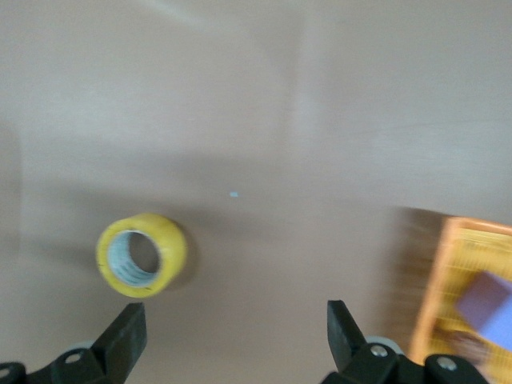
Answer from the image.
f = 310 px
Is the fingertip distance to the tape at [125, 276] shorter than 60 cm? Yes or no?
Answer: Yes.
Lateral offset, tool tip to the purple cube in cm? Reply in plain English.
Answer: That's 27.3 cm to the right.
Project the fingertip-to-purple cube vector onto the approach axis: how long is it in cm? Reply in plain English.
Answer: 17.7 cm in the pointing direction.
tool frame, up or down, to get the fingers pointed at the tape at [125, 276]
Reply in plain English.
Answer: Shift down.
